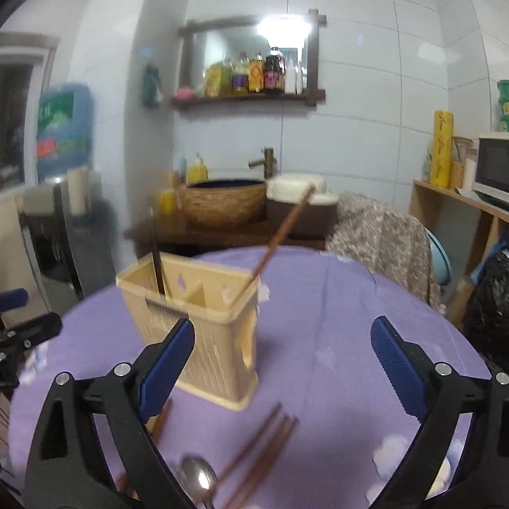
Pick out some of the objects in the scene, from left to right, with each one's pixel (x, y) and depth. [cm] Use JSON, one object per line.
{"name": "yellow soap bottle", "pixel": [197, 172], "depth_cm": 109.1}
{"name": "brown wicker basket", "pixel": [214, 203], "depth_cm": 78.1}
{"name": "beige plastic utensil holder", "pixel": [219, 369], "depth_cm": 20.7}
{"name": "dark glass bottle", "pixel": [273, 66], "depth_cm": 83.2}
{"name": "brown wooden chopstick", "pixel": [291, 219], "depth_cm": 21.6}
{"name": "yellow cylindrical box", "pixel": [439, 172], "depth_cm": 85.6}

